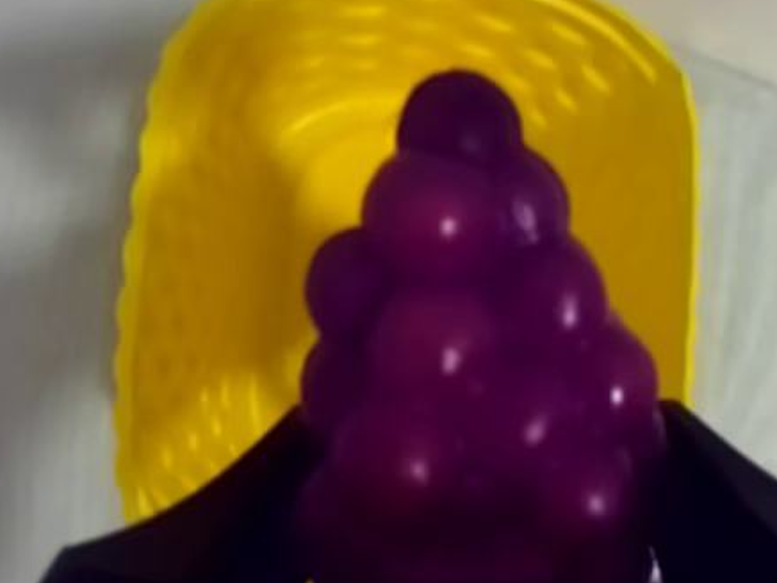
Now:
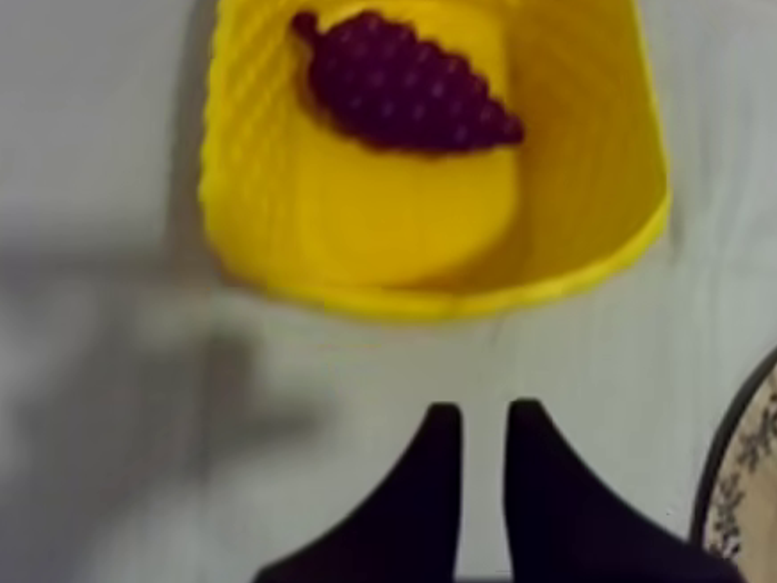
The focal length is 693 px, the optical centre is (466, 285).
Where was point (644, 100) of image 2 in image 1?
[674, 375]
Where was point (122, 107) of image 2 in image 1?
[46, 202]
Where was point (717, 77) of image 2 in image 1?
[766, 223]
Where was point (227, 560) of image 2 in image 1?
out of view
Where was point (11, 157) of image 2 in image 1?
out of view
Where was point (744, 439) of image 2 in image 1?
out of view
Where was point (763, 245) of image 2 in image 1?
[771, 435]
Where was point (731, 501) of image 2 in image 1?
out of view
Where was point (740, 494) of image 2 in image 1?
out of view
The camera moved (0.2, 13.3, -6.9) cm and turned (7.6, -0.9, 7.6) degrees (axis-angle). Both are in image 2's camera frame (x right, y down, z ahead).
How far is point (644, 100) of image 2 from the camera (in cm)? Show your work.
Same point in image 1: (674, 375)
Lens distortion: too large to triangulate
Depth by eye: about 29.2 cm
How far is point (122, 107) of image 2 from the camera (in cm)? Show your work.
Same point in image 1: (46, 202)
Lens distortion: too large to triangulate
Depth by eye: about 36.9 cm
